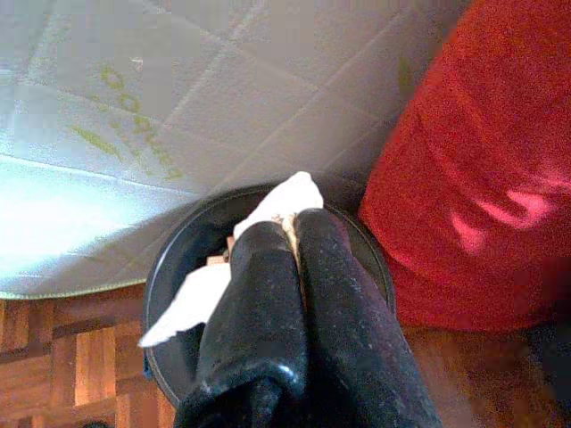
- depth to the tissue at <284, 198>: 116 mm.
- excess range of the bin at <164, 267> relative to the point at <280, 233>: 375 mm.
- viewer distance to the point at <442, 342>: 642 mm.
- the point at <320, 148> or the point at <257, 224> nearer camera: The point at <257, 224>.
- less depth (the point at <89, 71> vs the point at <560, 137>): The point at <560, 137>.
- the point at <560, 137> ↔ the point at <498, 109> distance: 36 mm.
